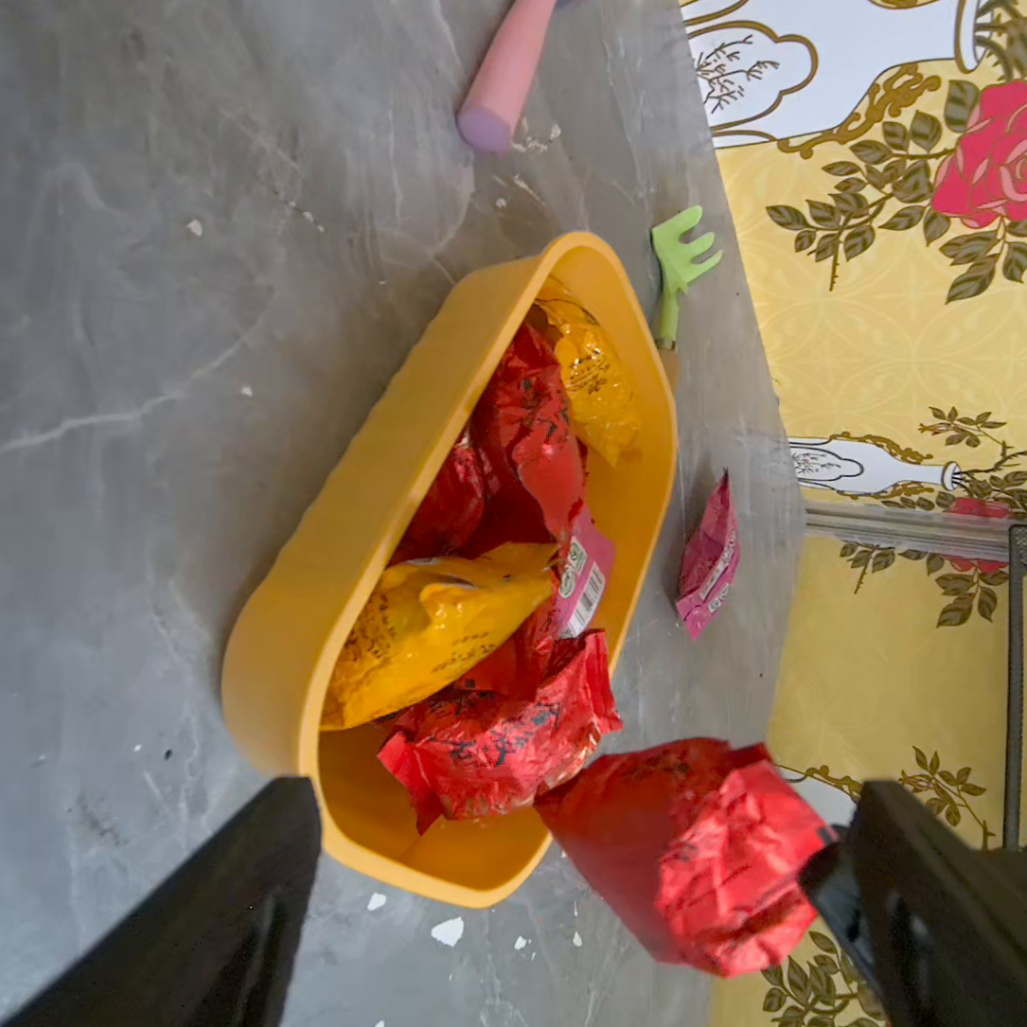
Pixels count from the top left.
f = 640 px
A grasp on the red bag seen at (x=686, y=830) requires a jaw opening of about 5.8 centimetres.
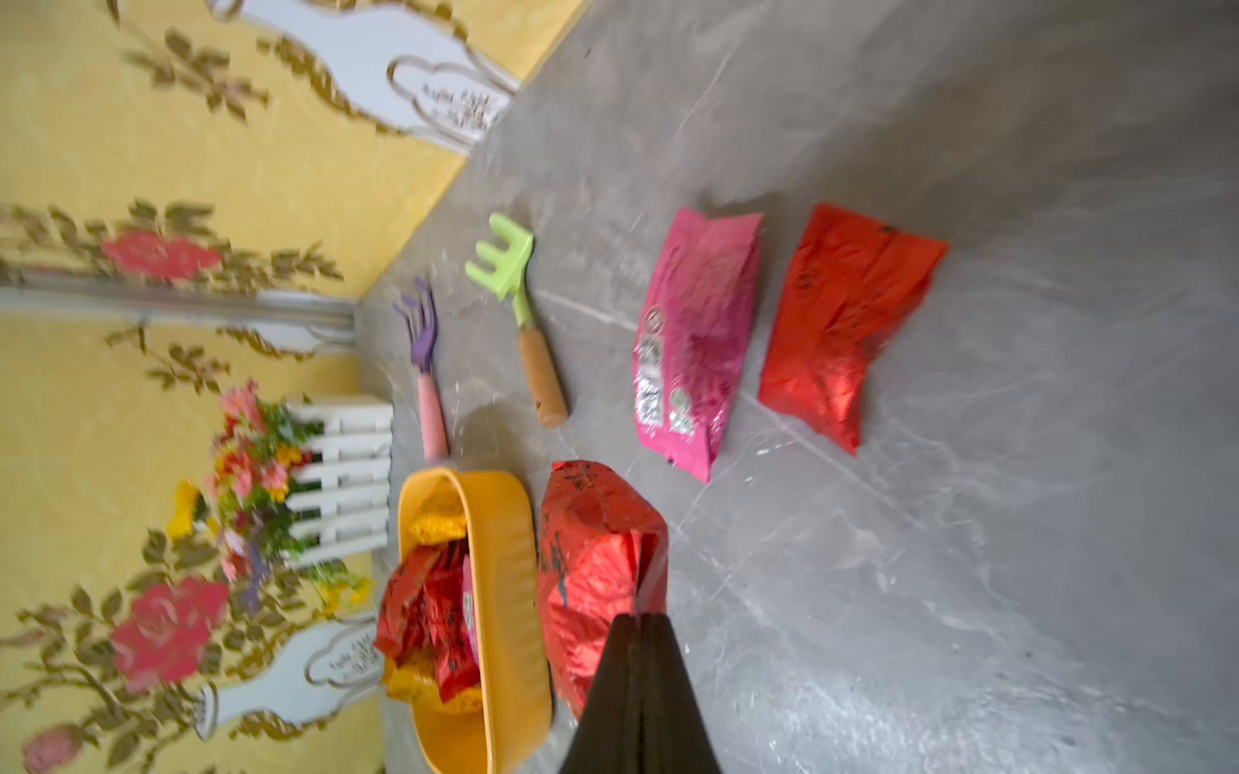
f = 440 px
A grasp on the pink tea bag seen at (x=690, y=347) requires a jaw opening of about 6.1 centimetres.
